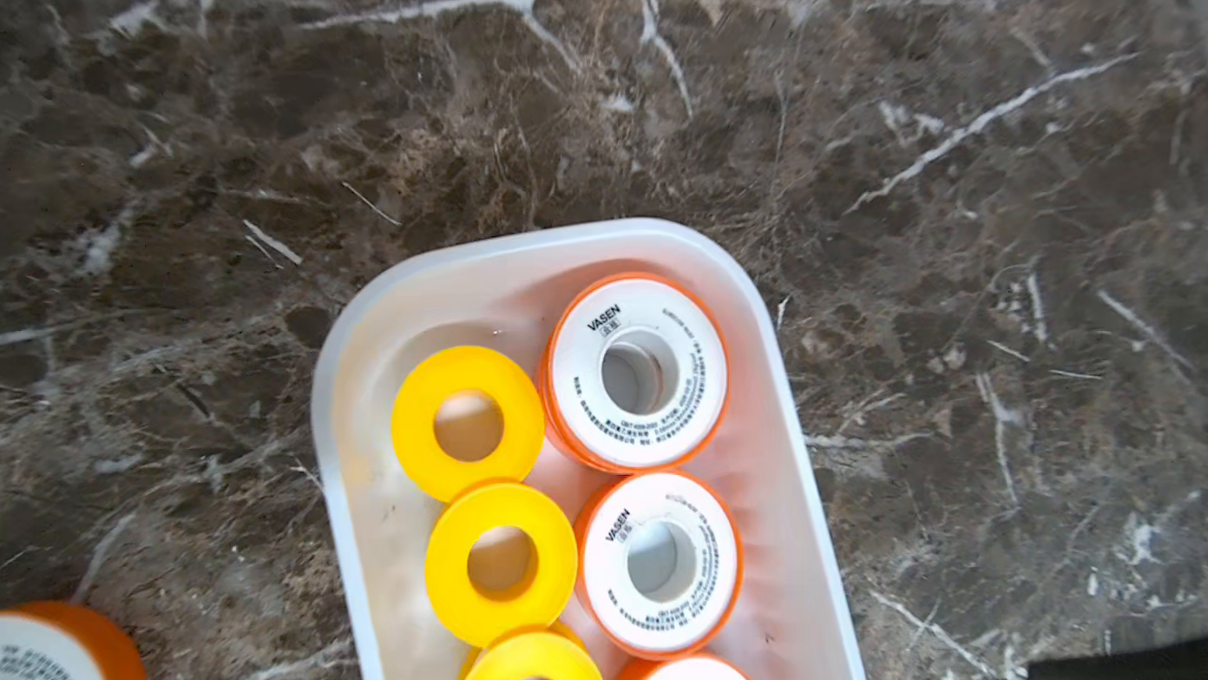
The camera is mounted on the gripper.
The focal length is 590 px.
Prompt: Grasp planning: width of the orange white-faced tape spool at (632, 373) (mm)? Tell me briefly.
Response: The physical width of the orange white-faced tape spool at (632, 373) comes out to 72 millimetres.

